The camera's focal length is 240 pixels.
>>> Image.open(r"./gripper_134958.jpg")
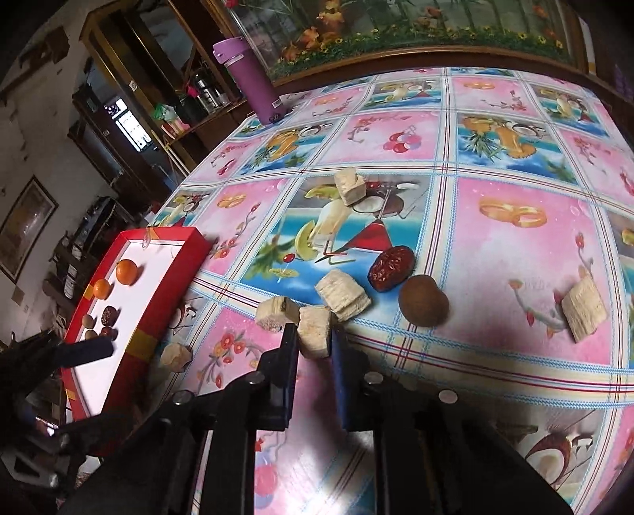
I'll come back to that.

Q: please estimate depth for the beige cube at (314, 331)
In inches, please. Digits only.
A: 4.4
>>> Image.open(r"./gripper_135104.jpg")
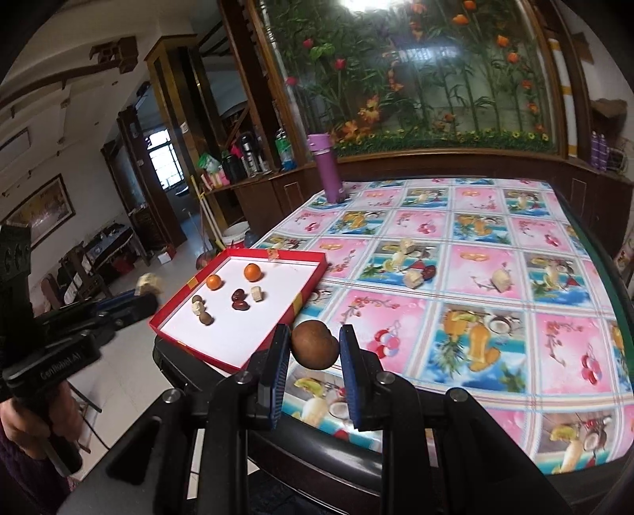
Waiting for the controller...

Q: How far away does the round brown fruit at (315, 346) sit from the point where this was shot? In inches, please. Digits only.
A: 4.3
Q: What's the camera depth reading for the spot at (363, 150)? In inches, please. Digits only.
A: 54.9
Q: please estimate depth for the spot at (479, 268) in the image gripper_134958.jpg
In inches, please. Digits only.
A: 4.5
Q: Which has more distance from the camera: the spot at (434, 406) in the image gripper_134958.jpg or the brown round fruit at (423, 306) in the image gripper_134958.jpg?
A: brown round fruit at (423, 306) in the image gripper_134958.jpg
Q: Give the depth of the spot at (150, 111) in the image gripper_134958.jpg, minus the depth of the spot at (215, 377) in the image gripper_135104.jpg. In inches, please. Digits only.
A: 43.1
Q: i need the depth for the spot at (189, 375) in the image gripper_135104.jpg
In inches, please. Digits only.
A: 11.9
